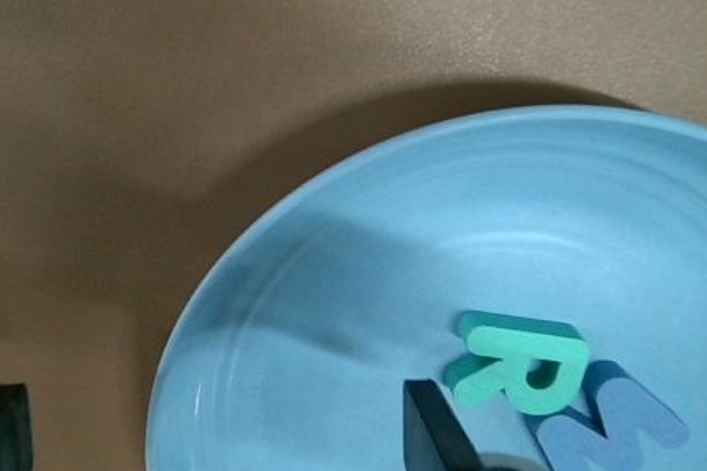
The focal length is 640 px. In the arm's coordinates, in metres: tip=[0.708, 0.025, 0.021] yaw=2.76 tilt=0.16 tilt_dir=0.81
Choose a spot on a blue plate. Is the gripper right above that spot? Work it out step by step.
Blue plate: at (625, 225)
Where the gripper would land: (221, 371)
Error right in the image ≈ 0.106 m
Error up in the image ≈ 0.040 m
Image right, in the arm's axes = (cos(yaw), sin(yaw)) = (cos(2.76), sin(2.76)) = (-0.928, 0.372)
Image up, in the arm's axes = (-sin(yaw), cos(yaw)) = (-0.372, -0.928)
Move = error right × image right + error up × image up = 0.106 × (-0.928, 0.372) + 0.040 × (-0.372, -0.928) = (-0.113, 0.002) m
Goal = tip + move = (0.708, 0.025) + (-0.113, 0.002) = (0.595, 0.027) m
Length of the move = √((-0.113)² + 0.002²) = 0.113 m
Lined up (within 0.02 m)? 0.113 ≥ 0.02, so no
